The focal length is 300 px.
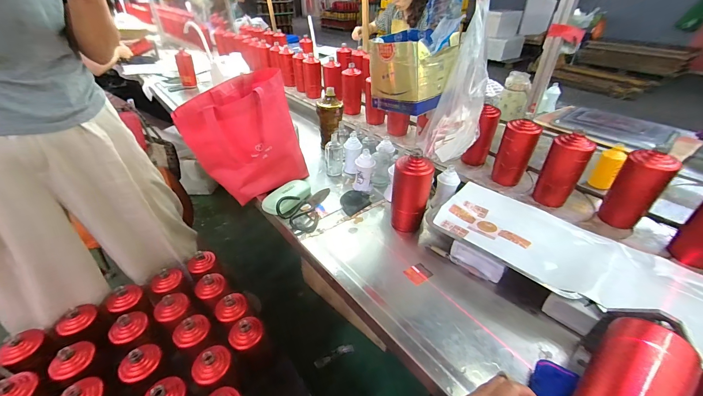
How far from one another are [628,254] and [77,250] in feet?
3.955

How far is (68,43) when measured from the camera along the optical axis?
2.161 feet

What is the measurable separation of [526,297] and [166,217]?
0.920 m

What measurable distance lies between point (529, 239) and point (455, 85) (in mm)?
358

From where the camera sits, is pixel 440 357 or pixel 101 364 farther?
pixel 101 364

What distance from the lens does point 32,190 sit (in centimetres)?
59.8

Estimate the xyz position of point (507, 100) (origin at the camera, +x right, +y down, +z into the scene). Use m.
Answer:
(0.647, -0.405, 1.230)

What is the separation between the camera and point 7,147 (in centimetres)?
54.7

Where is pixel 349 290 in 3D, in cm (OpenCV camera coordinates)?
(-0.4, 17.3, 55.4)

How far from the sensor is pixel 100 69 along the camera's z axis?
1.904 metres

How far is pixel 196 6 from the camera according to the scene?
1667mm

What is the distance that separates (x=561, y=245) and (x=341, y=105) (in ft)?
2.343

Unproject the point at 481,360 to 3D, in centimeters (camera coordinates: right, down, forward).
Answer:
(20.1, 25.1, 45.6)

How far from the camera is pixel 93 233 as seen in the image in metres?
0.715

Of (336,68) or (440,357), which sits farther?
(336,68)

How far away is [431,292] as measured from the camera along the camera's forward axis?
22.35 inches

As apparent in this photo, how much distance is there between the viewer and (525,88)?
1.162 metres

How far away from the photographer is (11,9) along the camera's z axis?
52.1 cm

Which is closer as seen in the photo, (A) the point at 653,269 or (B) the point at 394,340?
(B) the point at 394,340

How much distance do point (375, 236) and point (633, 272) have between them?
1.632 feet

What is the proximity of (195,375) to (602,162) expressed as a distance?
113.8cm

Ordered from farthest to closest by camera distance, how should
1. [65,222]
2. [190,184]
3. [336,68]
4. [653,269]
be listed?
1. [190,184]
2. [336,68]
3. [65,222]
4. [653,269]

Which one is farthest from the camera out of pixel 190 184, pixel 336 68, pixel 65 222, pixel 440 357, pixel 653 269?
pixel 190 184
